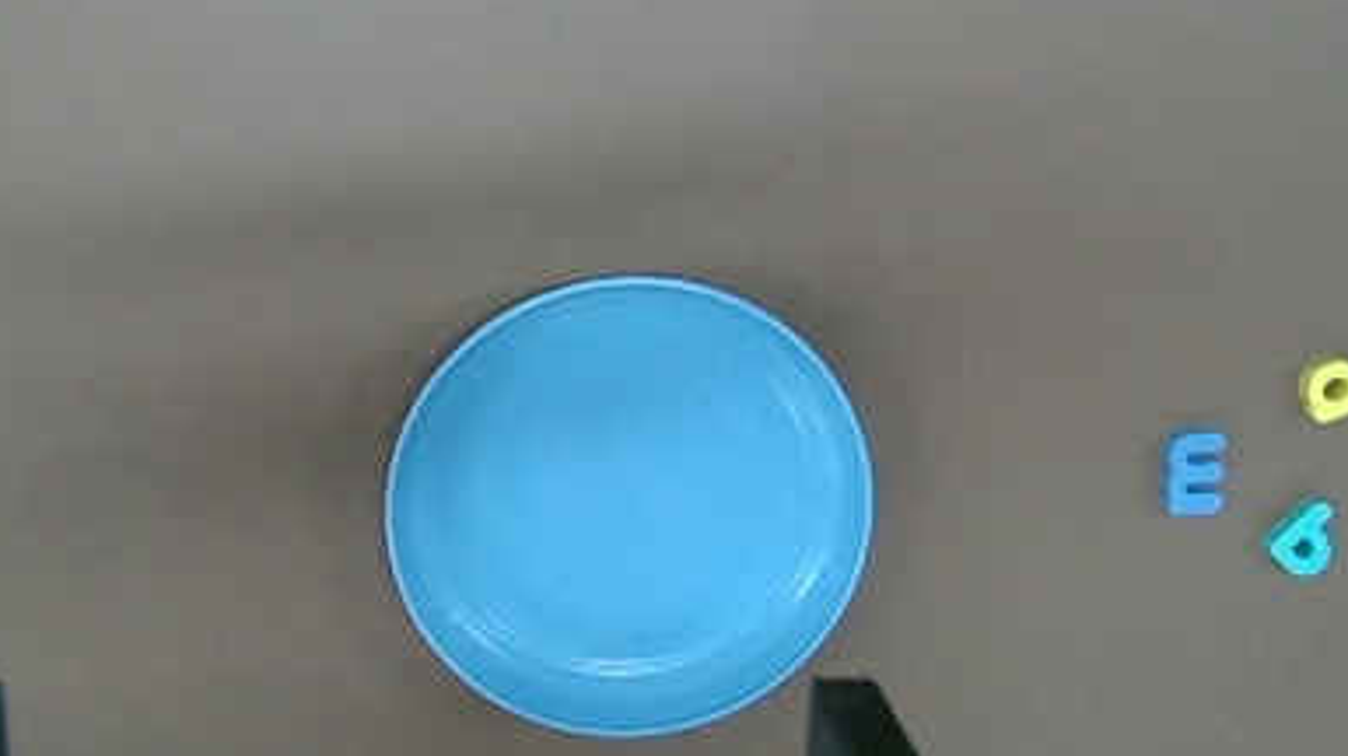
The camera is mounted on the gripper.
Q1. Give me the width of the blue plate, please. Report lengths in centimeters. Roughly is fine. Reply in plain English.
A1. About 19 cm, judging by the image.

